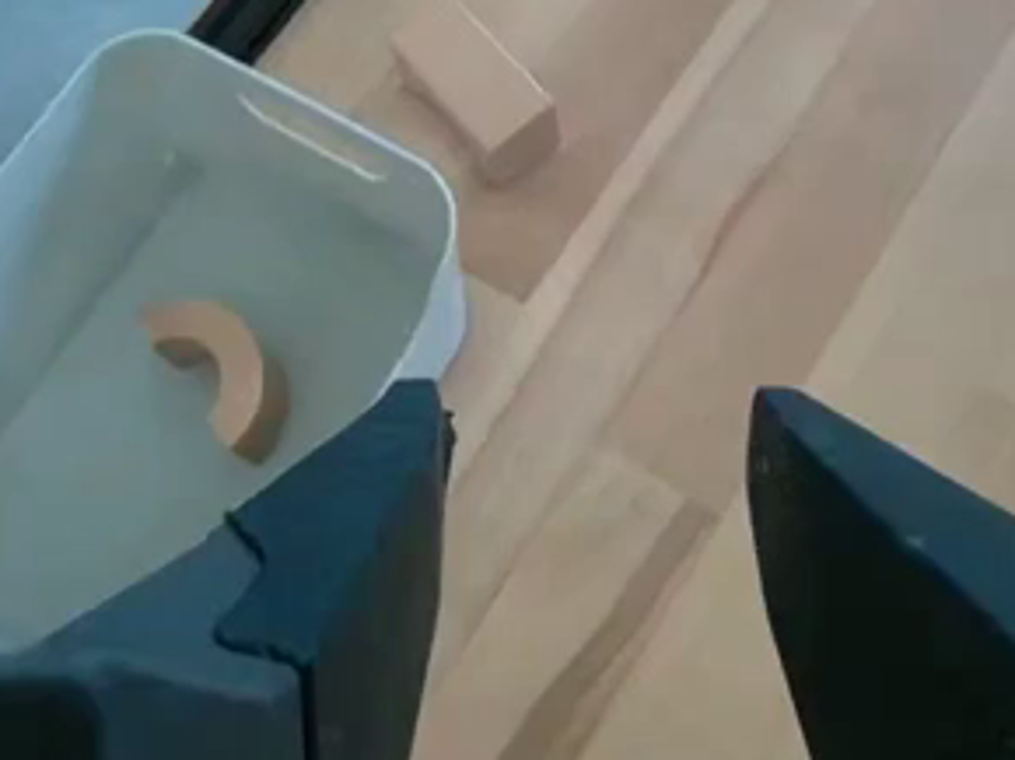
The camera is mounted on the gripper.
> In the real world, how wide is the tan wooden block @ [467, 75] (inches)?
Roughly 1.3 inches
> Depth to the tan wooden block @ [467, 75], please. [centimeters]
Roughly 40.4 centimeters
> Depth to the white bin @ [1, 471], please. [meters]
Roughly 0.396 meters
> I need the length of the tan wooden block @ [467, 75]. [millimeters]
Roughly 66 millimeters
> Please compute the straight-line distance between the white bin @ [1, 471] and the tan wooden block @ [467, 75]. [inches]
Roughly 8.5 inches
